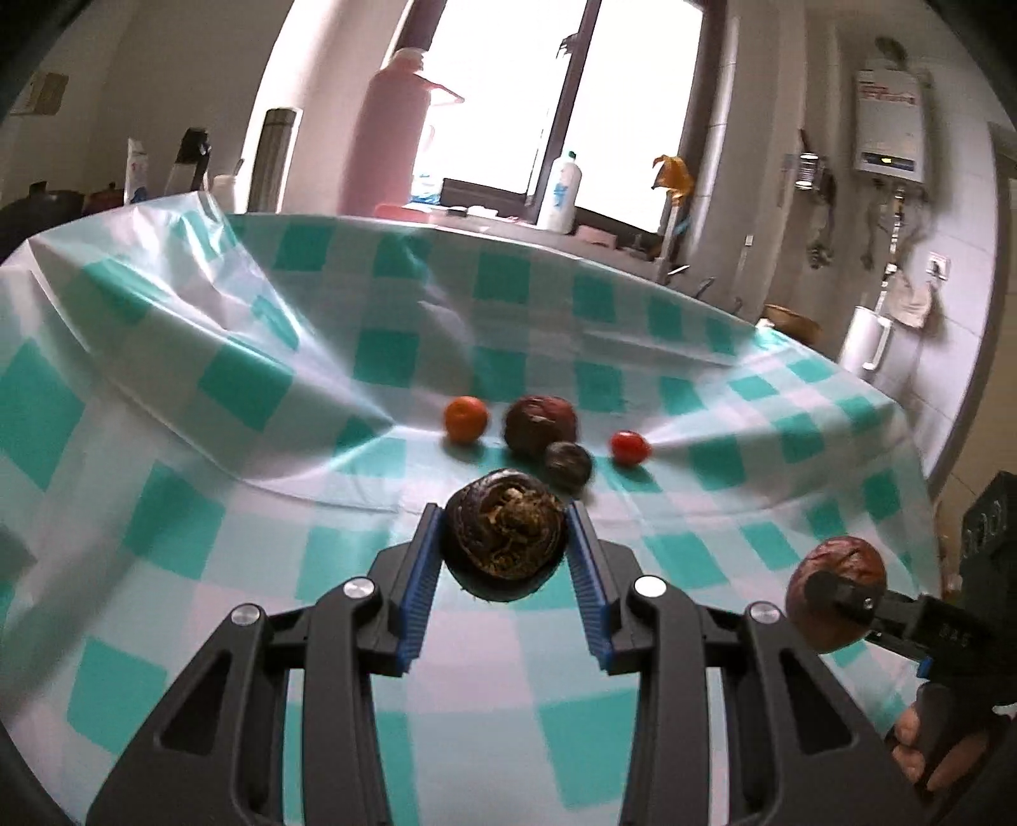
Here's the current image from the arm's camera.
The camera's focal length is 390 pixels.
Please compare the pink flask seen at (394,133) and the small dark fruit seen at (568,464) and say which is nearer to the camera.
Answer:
The small dark fruit
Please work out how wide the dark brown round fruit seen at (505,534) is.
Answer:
3.5 centimetres
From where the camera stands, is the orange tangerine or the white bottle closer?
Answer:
The orange tangerine
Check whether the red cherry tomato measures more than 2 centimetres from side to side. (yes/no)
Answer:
Yes
